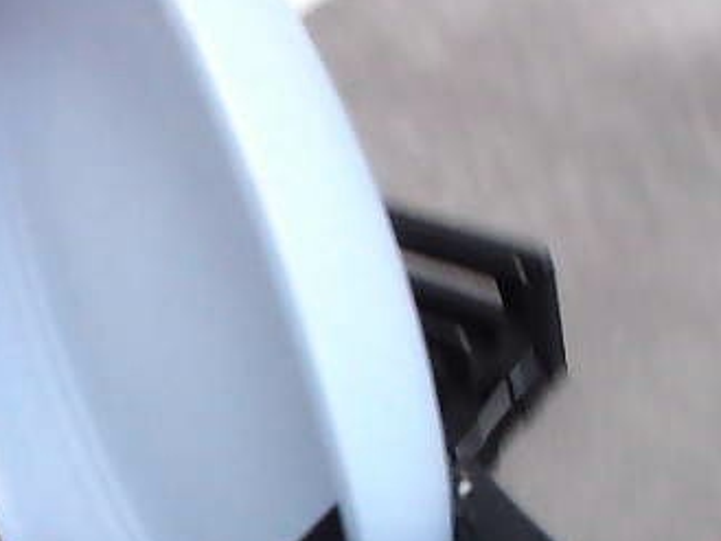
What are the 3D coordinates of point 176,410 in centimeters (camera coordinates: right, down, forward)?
(-3.5, 2.7, 19.2)

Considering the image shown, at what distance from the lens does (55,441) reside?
0.222 meters

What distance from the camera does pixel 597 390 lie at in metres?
0.497

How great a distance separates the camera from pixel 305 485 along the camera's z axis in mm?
160

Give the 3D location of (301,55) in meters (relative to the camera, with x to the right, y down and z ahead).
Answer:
(-0.006, -0.021, 0.098)

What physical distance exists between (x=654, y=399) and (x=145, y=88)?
0.380 m

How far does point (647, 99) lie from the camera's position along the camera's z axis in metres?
0.681

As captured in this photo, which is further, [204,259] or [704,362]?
[704,362]

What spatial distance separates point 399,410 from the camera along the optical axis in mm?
97

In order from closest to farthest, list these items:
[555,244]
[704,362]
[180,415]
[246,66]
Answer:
1. [246,66]
2. [180,415]
3. [704,362]
4. [555,244]

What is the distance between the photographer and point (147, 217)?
17.6cm

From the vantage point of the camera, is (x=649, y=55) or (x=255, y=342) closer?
(x=255, y=342)

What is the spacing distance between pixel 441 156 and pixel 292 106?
0.605 metres

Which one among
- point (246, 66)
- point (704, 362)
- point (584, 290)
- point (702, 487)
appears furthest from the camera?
point (584, 290)

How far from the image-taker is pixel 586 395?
0.496 metres

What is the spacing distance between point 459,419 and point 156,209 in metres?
0.312

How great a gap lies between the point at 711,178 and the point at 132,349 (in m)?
0.485

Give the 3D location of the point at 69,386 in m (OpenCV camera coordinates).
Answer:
(-0.063, 0.025, 0.220)

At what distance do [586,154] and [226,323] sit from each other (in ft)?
1.714

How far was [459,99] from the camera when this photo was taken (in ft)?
2.434

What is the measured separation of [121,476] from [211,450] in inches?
1.57

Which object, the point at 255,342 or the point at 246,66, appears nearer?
the point at 246,66

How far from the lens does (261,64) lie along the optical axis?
0.303 ft
